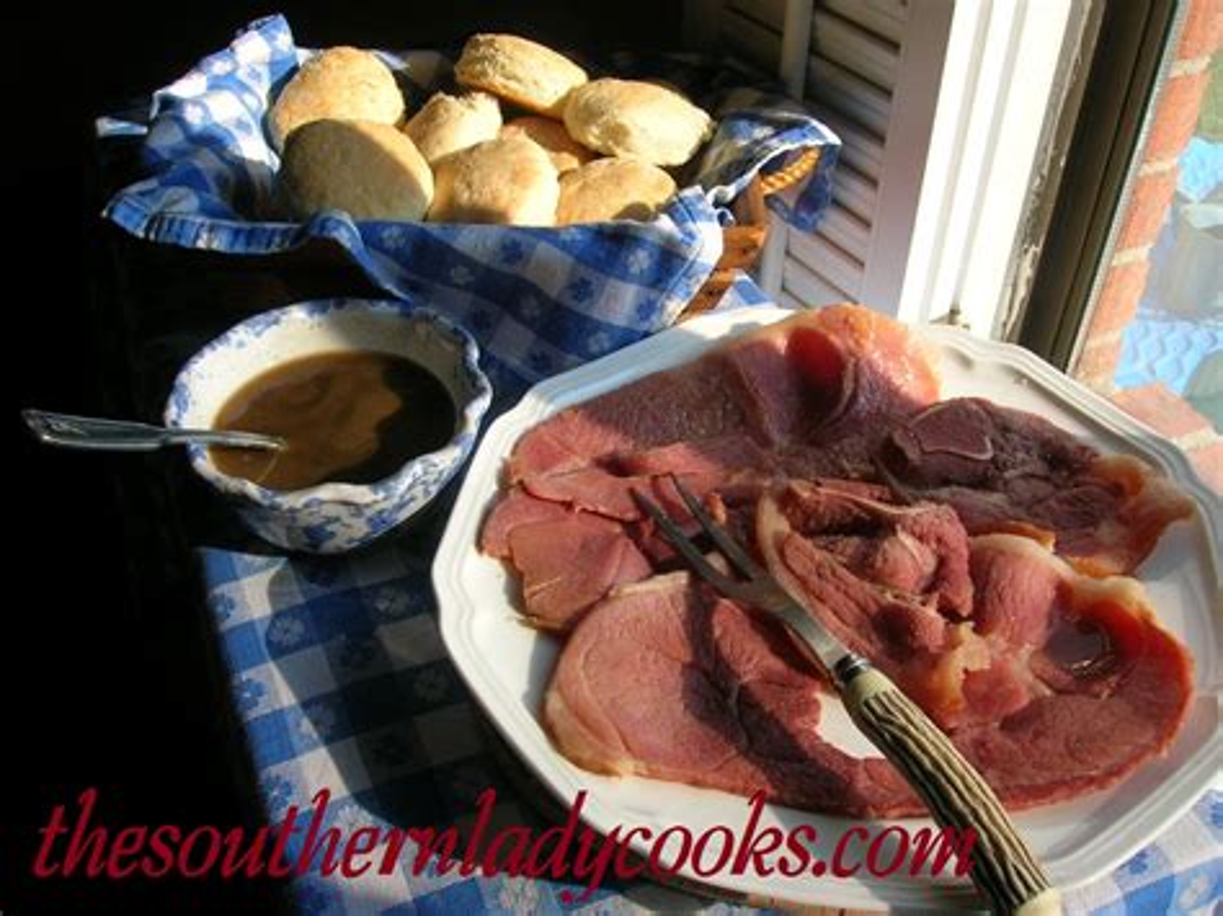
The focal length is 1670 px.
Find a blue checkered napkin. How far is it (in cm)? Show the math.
Position in the image: (455, 264)
Edges: (104, 125), (811, 223)
Size in the image = sqrt((811 - 104)^2 + (223 - 125)^2) = 714 px
Real size ≈ 30.8 cm
Distance = focal length * real size / size in the image = 1670 * 30.8 / 714 = 72.0 cm
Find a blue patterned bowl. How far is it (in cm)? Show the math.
Position in the image: (326, 336)
Edges: (166, 424), (488, 385)
Size in the image = sqrt((488 - 166)^2 + (424 - 385)^2) = 324 px
Real size ≈ 12.9 cm
Distance = focal length * real size / size in the image = 1670 * 12.9 / 324 = 66.5 cm
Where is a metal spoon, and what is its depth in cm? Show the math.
Position in the image: (132, 434)
Edges: (27, 424), (285, 445)
Size in the image = sqrt((285 - 27)^2 + (445 - 424)^2) = 259 px
Real size ≈ 9.9 cm
Distance = focal length * real size / size in the image = 1670 * 9.9 / 259 = 63.8 cm
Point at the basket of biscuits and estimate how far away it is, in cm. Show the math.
Position in the image: (483, 181)
Edges: (143, 150), (824, 207)
Size in the image = sqrt((824 - 143)^2 + (207 - 150)^2) = 683 px
Real size ≈ 30.7 cm
Distance = focal length * real size / size in the image = 1670 * 30.7 / 683 = 75.1 cm
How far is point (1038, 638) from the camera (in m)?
0.592
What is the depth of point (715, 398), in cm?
69.3
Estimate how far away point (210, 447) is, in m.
0.634
